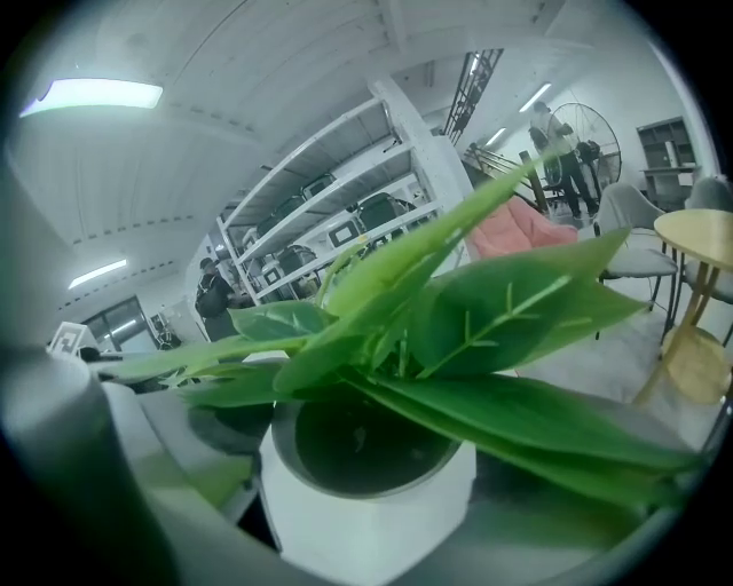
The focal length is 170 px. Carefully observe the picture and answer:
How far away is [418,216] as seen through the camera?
108.0 centimetres

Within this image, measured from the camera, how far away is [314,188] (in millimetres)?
1222

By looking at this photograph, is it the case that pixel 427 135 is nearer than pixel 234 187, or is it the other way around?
pixel 427 135

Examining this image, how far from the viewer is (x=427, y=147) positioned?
3.749ft

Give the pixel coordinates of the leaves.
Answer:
[459, 332]

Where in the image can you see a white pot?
[363,511]

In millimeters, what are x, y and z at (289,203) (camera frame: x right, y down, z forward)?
(-644, -747, 1316)

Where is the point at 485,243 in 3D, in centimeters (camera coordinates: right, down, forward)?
(85.0, -33.3, 105.3)

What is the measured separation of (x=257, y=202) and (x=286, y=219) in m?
0.540

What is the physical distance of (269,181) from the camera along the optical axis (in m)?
1.218

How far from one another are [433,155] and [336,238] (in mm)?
1080

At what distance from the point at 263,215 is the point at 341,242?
1.206 m

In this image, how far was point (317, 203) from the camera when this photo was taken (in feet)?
3.868

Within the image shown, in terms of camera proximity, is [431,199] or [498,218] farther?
[431,199]

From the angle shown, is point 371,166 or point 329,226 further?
point 329,226

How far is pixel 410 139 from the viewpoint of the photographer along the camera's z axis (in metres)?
0.843

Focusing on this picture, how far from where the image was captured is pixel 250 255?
5.068 ft

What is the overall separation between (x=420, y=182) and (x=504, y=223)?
2.637 feet

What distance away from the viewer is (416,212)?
3.492 feet
